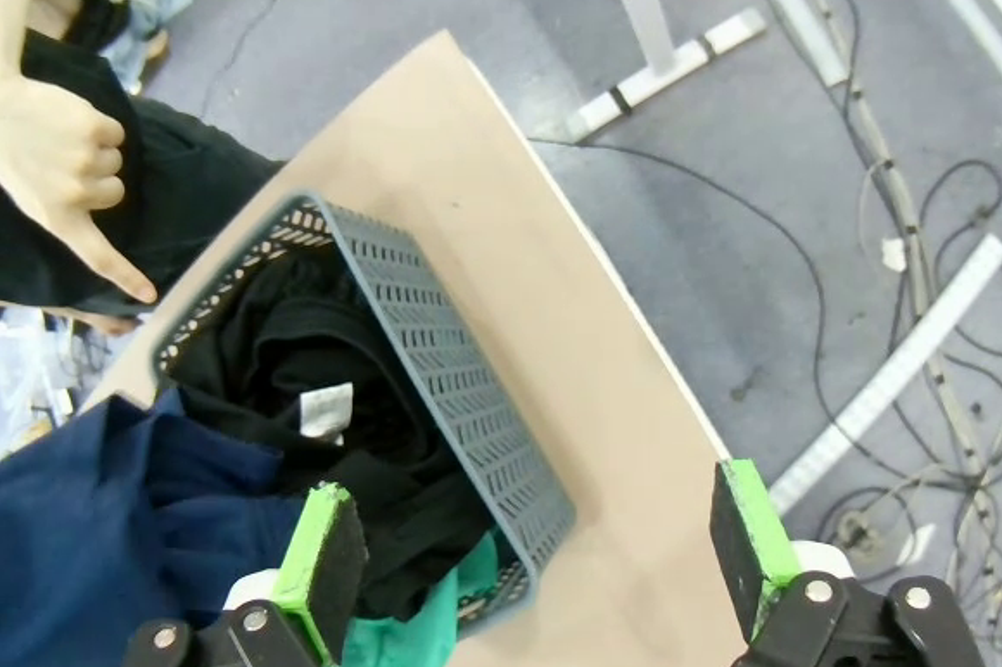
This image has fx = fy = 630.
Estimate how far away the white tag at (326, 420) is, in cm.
37.3
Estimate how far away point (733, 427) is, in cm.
126.9
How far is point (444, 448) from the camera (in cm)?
38.8
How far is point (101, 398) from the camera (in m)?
0.642
